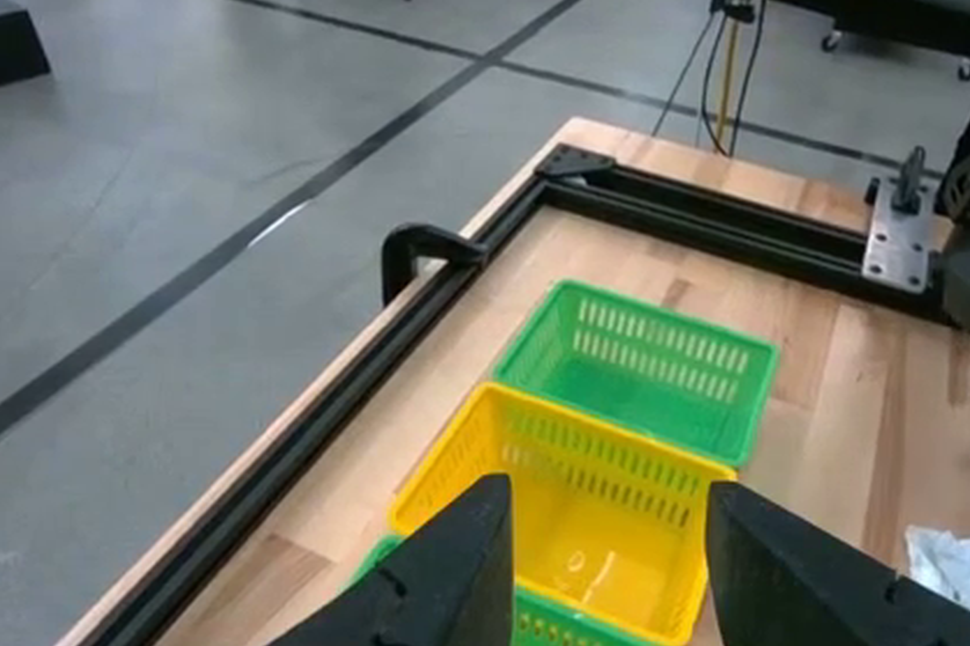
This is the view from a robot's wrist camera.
Operator: Depth of the green bin seen at column 623, row 360 from the viewer (cm)? Just the number.
Robot: 52.1
Operator: Is the green bin seen at column 623, row 360 positioned to the left or right of the gripper in this frame?
Robot: right
